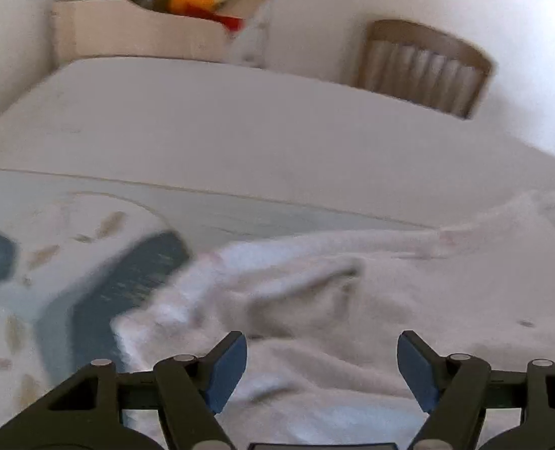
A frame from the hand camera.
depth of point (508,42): 96 centimeters.
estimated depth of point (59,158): 36 centimeters.
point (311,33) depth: 108 centimeters.
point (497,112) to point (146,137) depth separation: 75 centimeters.
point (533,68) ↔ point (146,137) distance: 126 centimeters.
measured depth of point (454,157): 47 centimeters.
